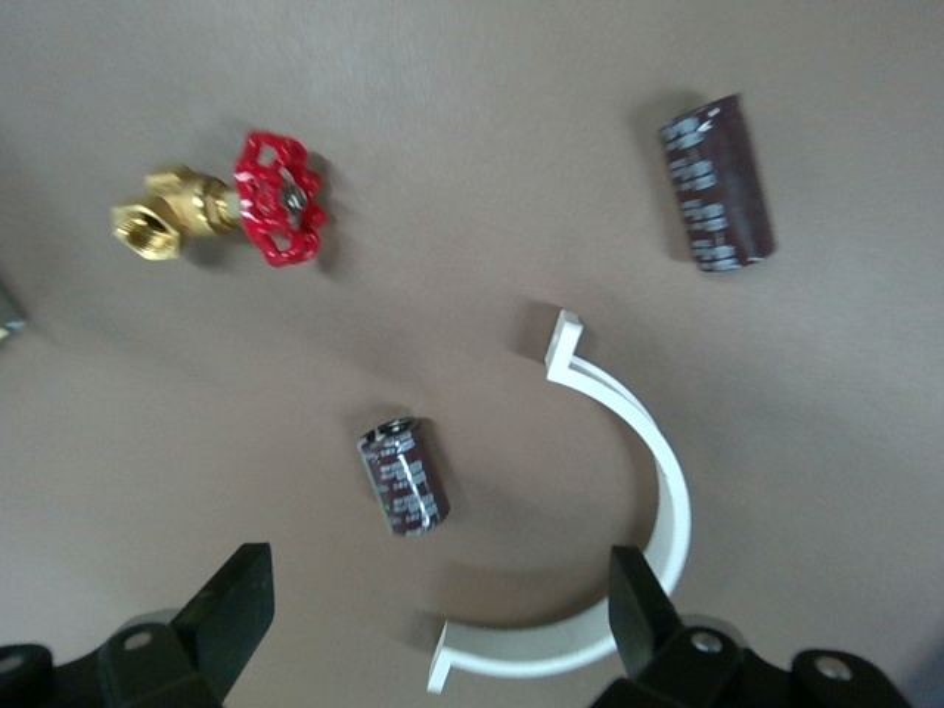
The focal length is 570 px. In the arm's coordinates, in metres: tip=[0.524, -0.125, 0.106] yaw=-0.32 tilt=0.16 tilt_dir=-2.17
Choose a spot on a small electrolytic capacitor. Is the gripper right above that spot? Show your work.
Small electrolytic capacitor: pixel (401, 477)
Spot straight below the gripper: (465, 433)
Error right in the picture ≈ -0.026 m
Error up in the picture ≈ -0.010 m
Picture right, in the arm's axes = (cos(yaw), sin(yaw)) = (cos(-0.32), sin(-0.32)) = (0.949, -0.315)
Picture up, in the arm's axes = (-sin(yaw), cos(yaw)) = (0.315, 0.949)
Move = error right × picture right + error up × picture up = -0.026 × (0.949, -0.315) + (-0.010) × (0.315, 0.949) = (-0.028, -0.001) m
Goal = tip + move = (0.524, -0.125) + (-0.028, -0.001) = (0.496, -0.126) m
Length of the move = √((-0.028)² + (-0.001)²) = 0.028 m
Lined up (within 0.02 m)? 0.028 ≥ 0.02, so no
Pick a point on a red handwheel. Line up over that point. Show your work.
Red handwheel: pixel (257, 198)
Spot straight below the gripper: (465, 433)
Error right in the picture ≈ -0.069 m
Error up in the picture ≈ 0.109 m
Picture right, in the arm's axes = (cos(yaw), sin(yaw)) = (cos(-0.32), sin(-0.32)) = (0.949, -0.315)
Picture up, in the arm's axes = (-sin(yaw), cos(yaw)) = (0.315, 0.949)
Move = error right × picture right + error up × picture up = -0.069 × (0.949, -0.315) + 0.109 × (0.315, 0.949) = (-0.031, 0.125) m
Goal = tip + move = (0.524, -0.125) + (-0.031, 0.125) = (0.493, 0.000) m
Length of the move = √((-0.031)² + 0.125²) = 0.129 m
Lined up to begin with (within 0.02 m)? 0.129 ≥ 0.02, so no
